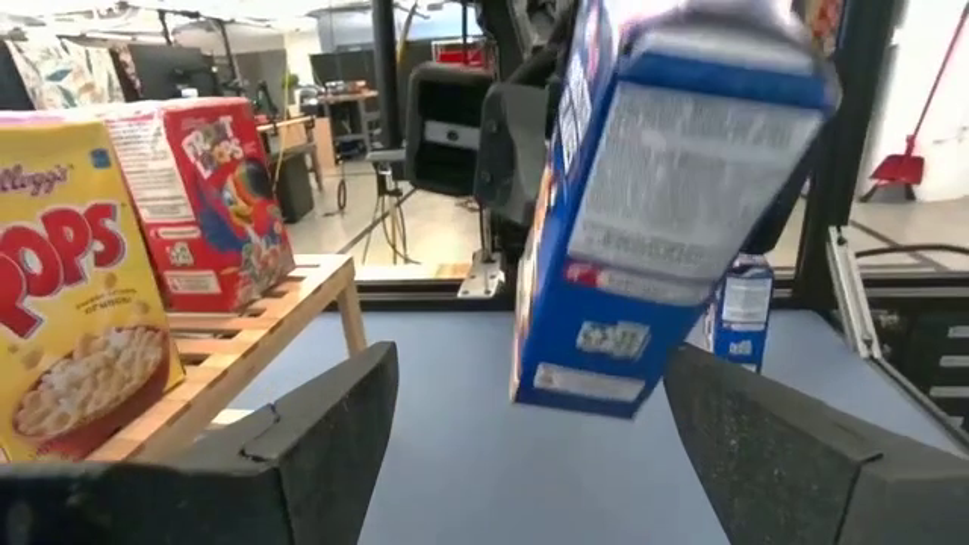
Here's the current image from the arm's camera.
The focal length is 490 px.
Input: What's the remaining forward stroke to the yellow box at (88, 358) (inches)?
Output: 3 inches
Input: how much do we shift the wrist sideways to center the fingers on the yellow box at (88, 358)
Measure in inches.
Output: 6 inches to the left
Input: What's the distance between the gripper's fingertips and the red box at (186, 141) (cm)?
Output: 25 centimetres
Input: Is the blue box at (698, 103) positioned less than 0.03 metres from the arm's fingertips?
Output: no
